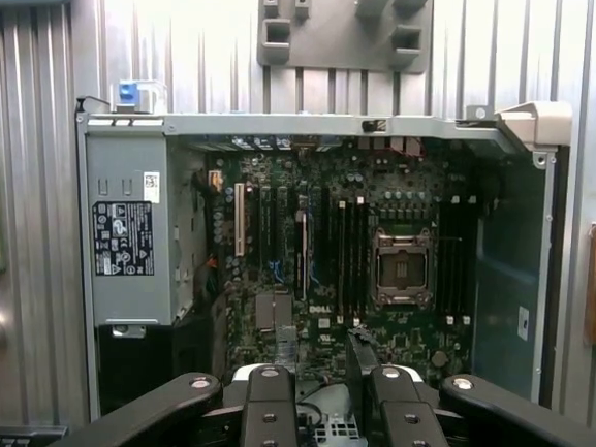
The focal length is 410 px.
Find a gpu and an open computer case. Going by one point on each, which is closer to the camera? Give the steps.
Gpu: pixel (330, 432), depth: about 50.8 cm
Open computer case: pixel (127, 219), depth: about 34.2 cm
Depths: 34.2 < 50.8
Closer to the camera: open computer case
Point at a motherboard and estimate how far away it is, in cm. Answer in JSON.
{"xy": [314, 261], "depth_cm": 49.7}
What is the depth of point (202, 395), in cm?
9.2
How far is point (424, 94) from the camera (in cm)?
50.2
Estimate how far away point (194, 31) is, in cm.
48.9
